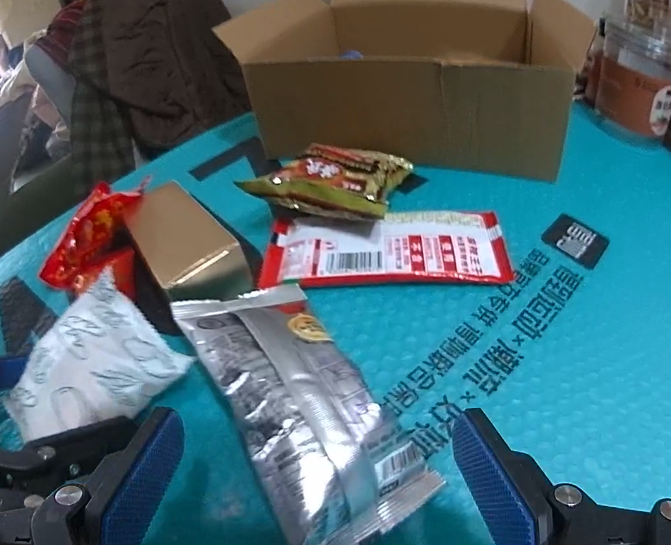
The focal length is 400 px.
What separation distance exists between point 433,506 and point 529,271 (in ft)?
0.444

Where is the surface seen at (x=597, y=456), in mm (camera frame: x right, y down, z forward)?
(113, 75, 130)

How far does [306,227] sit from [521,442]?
16.4cm

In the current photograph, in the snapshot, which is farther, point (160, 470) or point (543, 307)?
point (543, 307)

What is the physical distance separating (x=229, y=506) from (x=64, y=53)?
2.833 feet

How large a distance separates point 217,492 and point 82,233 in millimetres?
183

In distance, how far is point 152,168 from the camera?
339 millimetres

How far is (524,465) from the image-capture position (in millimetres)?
79

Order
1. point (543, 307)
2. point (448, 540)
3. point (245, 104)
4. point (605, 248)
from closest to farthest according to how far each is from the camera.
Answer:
point (448, 540), point (543, 307), point (605, 248), point (245, 104)

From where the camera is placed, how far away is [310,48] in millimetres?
369

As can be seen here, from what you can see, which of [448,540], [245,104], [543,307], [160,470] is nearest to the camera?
[160,470]

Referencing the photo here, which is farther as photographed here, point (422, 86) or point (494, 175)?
point (494, 175)

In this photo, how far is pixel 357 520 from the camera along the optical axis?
116mm

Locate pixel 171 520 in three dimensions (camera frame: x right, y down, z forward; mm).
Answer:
(-68, 103, 135)

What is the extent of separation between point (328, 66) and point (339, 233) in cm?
11.5

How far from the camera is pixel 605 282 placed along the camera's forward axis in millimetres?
191

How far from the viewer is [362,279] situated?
207mm

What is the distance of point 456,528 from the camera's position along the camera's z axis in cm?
12.3

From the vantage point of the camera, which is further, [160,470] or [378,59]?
[378,59]

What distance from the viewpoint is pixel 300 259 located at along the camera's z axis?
21.9 centimetres

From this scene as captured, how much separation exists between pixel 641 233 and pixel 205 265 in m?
0.273

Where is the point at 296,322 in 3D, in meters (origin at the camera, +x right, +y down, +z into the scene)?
(-0.017, 0.021, 0.170)

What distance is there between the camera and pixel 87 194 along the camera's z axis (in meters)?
0.661
